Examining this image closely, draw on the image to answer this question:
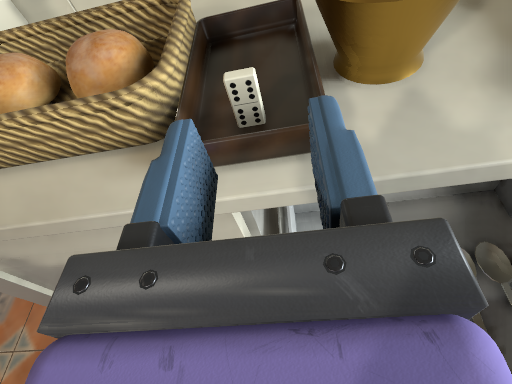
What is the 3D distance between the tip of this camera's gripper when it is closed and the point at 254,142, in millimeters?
80

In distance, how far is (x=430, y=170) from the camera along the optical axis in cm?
19.4

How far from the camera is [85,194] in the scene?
9.72 inches

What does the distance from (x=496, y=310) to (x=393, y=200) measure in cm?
18.5

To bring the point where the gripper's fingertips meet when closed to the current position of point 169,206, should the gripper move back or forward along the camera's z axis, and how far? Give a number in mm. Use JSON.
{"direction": "back", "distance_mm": 39}

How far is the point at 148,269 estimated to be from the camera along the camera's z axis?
0.070 m

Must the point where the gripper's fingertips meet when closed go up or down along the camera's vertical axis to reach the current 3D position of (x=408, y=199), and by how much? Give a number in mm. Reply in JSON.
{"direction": "down", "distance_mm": 34}

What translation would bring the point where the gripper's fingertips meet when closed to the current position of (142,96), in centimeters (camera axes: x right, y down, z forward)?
(-9.0, -5.3, 9.8)

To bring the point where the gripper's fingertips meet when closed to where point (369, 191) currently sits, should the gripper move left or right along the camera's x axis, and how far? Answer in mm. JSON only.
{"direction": "right", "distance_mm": 31}

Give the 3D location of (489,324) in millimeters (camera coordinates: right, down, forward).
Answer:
(279, 159, 344)

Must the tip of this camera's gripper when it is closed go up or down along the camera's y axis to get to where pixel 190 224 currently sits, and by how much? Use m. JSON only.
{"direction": "down", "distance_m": 0.034}

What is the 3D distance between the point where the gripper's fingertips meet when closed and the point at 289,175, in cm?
8.9

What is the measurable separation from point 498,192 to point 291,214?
12.83 inches

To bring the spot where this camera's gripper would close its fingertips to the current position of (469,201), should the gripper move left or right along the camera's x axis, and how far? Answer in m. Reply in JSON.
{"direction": "right", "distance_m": 0.323}

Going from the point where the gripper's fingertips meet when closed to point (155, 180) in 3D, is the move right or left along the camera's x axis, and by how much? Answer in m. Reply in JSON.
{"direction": "left", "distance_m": 0.035}

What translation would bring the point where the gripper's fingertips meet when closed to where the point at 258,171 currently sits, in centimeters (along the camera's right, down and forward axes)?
(0.1, 0.6, 9.3)

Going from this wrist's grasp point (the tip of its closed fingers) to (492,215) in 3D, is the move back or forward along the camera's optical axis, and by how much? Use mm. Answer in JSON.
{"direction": "forward", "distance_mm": 287}

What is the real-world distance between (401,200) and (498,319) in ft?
0.620

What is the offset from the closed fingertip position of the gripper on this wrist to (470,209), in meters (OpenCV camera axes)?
(0.319, 0.048, 0.299)

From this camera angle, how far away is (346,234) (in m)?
0.065
